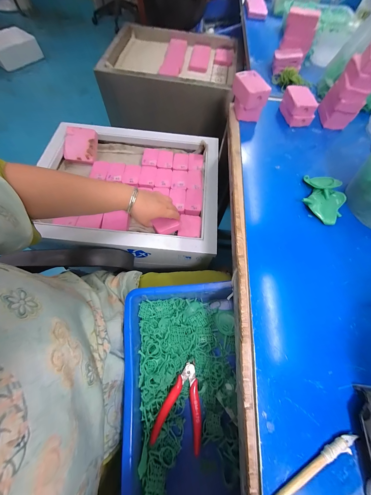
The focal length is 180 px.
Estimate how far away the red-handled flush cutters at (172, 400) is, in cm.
28.7
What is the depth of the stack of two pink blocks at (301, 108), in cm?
37.3
